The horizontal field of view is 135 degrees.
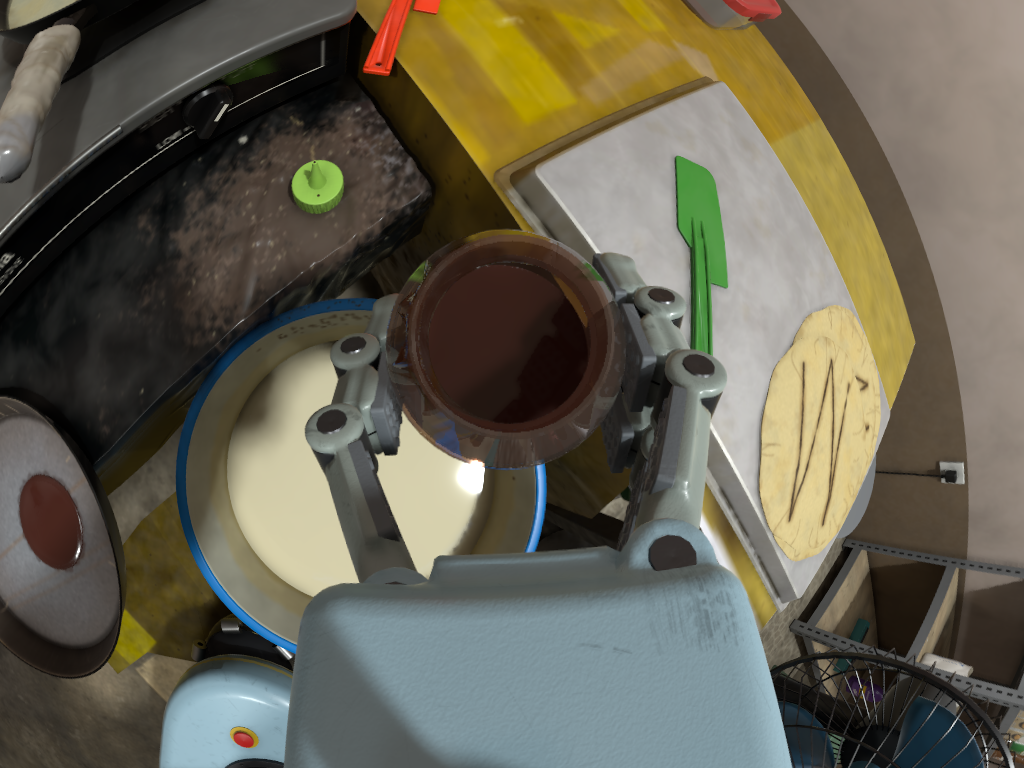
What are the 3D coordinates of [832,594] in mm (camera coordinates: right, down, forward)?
(1169, 768, 1158)

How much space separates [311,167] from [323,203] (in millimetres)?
35

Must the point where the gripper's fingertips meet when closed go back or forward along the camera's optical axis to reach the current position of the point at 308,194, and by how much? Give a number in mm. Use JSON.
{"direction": "forward", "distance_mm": 141}

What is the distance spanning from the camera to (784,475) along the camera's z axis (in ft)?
1.103

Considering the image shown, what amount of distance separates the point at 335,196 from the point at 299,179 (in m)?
0.034

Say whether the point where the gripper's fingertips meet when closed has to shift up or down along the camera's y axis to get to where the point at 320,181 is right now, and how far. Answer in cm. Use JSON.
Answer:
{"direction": "up", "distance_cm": 13.2}

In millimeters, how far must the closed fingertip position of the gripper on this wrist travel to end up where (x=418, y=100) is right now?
249

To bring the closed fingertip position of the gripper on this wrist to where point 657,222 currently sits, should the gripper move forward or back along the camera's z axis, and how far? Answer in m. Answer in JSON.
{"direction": "forward", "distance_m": 0.158}

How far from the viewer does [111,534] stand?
20.8 centimetres

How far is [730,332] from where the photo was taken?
321 millimetres

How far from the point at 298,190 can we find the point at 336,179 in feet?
0.101

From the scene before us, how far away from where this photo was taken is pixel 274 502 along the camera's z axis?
379mm

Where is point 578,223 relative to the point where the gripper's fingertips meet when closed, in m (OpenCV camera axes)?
(0.048, -0.088, 0.134)

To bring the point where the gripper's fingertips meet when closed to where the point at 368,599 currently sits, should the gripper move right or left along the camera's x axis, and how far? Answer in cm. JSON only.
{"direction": "left", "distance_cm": 1.6}

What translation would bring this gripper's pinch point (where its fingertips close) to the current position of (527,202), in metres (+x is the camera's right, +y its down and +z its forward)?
(0.014, -0.106, 0.143)

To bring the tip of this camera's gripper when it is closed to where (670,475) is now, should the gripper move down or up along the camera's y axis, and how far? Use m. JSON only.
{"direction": "down", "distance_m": 0.036}

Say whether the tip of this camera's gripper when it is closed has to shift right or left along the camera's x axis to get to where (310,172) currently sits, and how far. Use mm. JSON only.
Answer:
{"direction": "left", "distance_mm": 153}

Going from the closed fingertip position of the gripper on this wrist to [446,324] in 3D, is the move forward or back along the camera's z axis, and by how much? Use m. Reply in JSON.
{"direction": "back", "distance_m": 0.021}

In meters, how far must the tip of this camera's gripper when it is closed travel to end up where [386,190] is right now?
0.246

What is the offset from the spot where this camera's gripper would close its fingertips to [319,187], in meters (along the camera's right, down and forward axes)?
(-0.143, -0.129, 0.142)
